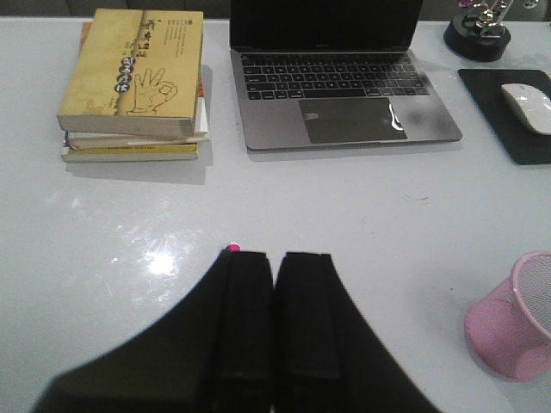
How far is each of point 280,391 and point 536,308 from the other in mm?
424

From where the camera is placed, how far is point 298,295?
0.094 m

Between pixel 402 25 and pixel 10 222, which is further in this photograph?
pixel 402 25

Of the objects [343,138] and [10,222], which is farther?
[343,138]

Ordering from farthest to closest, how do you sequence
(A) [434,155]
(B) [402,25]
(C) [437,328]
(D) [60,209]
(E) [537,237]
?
(B) [402,25] > (A) [434,155] > (E) [537,237] > (D) [60,209] > (C) [437,328]

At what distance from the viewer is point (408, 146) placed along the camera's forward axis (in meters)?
0.578

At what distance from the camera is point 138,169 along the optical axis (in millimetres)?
503

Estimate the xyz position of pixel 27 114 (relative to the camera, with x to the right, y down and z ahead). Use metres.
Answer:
(-0.313, -0.093, 0.537)

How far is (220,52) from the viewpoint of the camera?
659 mm

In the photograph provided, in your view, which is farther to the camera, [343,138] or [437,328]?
[343,138]

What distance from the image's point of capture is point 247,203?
1.611 feet

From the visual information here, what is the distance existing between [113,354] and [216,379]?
18 millimetres

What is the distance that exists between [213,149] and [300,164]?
0.113m

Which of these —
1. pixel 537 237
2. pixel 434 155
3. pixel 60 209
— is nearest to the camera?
pixel 60 209

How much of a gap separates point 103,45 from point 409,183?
424 mm

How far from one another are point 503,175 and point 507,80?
22.1cm

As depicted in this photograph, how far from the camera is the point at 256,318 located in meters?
0.086

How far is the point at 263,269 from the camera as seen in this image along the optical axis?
10.5 centimetres

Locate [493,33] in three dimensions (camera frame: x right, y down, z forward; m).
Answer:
(0.366, -0.260, 0.717)

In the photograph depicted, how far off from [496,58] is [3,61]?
0.770 metres

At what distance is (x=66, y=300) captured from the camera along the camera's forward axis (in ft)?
1.312

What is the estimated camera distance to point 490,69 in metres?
0.717

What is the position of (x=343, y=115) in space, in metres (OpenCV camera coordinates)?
(0.094, -0.100, 0.586)
